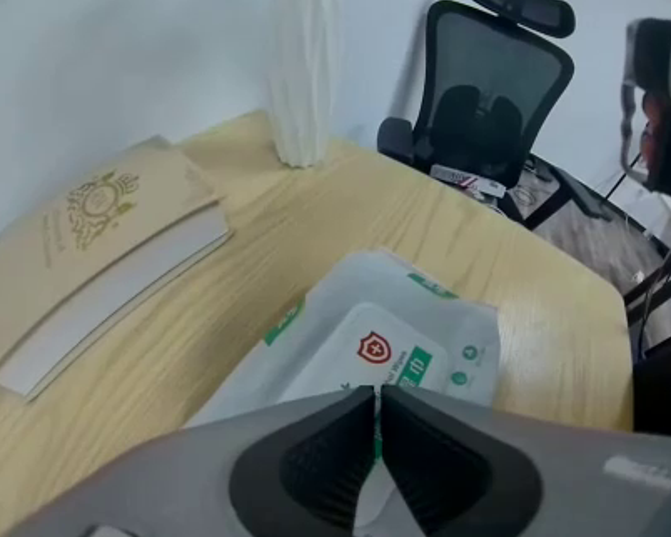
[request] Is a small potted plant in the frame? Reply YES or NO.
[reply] NO
